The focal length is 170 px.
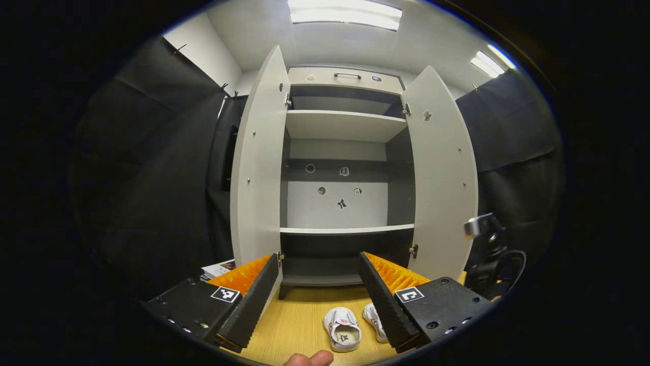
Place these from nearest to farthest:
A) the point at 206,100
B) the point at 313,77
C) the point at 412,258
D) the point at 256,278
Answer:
1. the point at 256,278
2. the point at 412,258
3. the point at 313,77
4. the point at 206,100

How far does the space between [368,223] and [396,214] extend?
161mm

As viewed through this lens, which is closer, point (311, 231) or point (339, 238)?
point (311, 231)

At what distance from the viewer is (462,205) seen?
26.3 cm

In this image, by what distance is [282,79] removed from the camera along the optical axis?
401 mm

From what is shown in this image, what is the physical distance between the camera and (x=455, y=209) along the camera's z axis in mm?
288

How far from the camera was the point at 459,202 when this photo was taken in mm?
275

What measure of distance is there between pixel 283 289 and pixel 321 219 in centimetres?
38.9

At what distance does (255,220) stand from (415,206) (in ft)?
1.566

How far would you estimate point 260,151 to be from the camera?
0.313m

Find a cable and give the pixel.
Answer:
[525,260]

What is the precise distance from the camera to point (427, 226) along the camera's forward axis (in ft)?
1.285

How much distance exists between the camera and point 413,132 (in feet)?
1.599

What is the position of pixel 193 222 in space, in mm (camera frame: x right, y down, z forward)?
(-738, 242, 668)

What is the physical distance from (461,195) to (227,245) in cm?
112.8

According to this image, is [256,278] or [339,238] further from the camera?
[339,238]

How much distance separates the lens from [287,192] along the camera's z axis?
0.724m

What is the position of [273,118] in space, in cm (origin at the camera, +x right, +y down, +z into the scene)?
(-13.4, -19.6, 38.0)
